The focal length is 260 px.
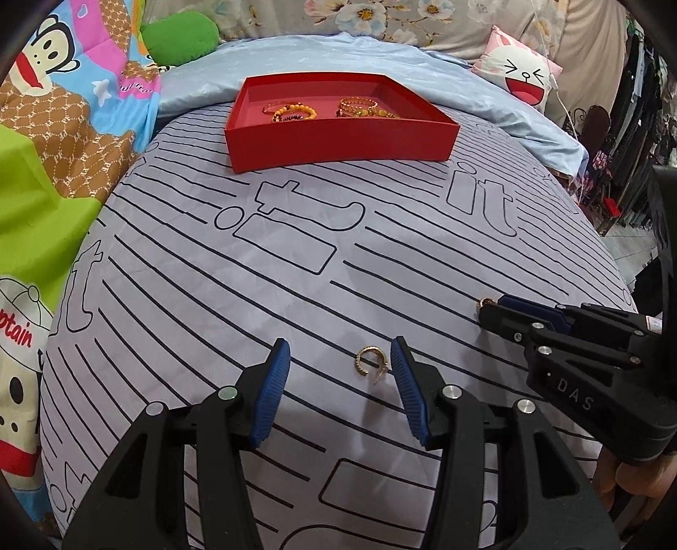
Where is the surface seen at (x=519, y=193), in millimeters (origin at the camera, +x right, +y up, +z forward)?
(227, 102, 257)

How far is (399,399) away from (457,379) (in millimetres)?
39

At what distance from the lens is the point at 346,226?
19.5 cm

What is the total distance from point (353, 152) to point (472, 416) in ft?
0.799

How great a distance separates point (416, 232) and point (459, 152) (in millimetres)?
189

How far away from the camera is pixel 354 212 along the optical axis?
205 millimetres

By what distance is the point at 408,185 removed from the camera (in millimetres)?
233

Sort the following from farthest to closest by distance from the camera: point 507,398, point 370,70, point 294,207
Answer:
point 370,70
point 294,207
point 507,398

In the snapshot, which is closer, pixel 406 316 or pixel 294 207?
pixel 406 316

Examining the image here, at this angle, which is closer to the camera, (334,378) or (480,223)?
(334,378)

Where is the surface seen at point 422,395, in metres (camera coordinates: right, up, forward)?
(0.027, -0.040, 0.076)

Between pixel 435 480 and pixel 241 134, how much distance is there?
0.945 ft

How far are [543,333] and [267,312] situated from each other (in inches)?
6.11

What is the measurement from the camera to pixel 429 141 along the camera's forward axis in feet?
0.790

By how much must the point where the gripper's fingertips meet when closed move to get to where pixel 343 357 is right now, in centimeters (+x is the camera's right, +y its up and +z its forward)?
(0.3, -1.2, 1.1)

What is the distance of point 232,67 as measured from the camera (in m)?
0.414

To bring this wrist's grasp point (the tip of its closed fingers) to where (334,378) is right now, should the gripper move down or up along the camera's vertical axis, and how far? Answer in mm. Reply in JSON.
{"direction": "down", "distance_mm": 21}

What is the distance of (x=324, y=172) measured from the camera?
23.3 centimetres

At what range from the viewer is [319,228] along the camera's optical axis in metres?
0.193

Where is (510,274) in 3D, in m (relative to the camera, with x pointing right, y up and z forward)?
(0.144, 0.000, 0.184)

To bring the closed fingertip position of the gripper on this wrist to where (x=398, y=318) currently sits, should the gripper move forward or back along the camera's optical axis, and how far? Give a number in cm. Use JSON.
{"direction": "forward", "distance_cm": 2.6}

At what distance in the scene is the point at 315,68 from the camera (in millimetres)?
402

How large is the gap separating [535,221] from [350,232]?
0.711 ft

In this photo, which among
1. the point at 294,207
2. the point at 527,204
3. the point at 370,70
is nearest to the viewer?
the point at 294,207

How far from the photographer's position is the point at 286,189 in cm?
21.6

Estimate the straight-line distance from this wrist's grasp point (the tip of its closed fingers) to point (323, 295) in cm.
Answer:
4.0

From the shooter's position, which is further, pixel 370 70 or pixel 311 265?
pixel 370 70
